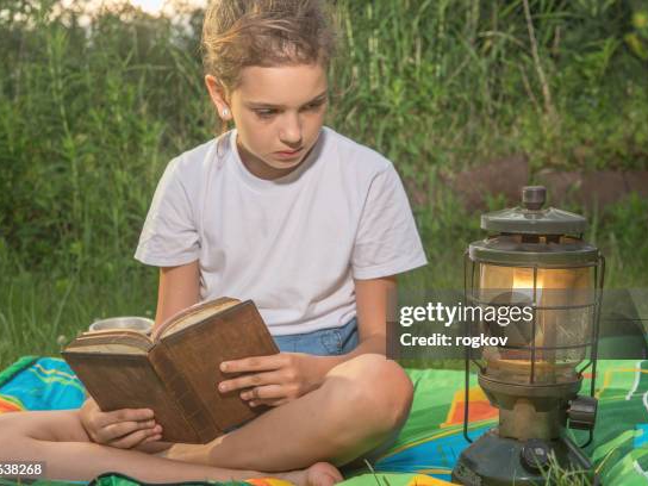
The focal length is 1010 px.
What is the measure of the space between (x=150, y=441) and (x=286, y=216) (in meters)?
0.72

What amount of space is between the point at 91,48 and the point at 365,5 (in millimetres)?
1482

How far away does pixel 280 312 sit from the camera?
2.79 meters

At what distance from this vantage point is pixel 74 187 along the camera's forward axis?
477 centimetres

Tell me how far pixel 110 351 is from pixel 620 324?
1751mm

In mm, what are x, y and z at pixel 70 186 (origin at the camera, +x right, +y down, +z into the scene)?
(-1233, -276, 4941)

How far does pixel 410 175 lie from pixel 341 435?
310cm

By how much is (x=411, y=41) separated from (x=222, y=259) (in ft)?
9.45

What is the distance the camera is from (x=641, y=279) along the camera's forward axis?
454cm

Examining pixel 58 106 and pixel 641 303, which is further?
pixel 58 106

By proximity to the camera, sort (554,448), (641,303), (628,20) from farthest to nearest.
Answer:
(628,20) → (641,303) → (554,448)

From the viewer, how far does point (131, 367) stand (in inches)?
88.0

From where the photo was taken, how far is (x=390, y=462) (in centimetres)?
264

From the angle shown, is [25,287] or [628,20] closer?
[25,287]

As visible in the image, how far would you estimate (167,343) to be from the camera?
2.21 m

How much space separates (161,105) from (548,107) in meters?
2.25

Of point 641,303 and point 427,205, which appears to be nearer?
point 641,303

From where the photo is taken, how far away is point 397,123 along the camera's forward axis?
5333 mm

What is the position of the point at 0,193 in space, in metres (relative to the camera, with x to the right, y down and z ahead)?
(-1.55, -0.24, 4.85)

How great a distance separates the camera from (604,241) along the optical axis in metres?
5.29

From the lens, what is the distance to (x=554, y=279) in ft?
7.36

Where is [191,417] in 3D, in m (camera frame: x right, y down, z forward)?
(-0.31, 0.41, 2.37)

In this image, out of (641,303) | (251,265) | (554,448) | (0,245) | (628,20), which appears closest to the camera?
(554,448)
